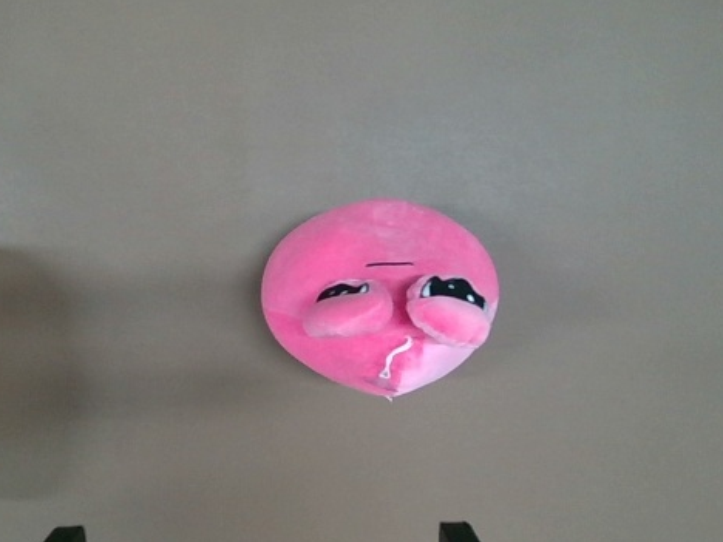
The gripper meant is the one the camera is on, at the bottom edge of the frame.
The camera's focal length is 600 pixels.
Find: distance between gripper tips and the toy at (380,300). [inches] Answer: 9.4
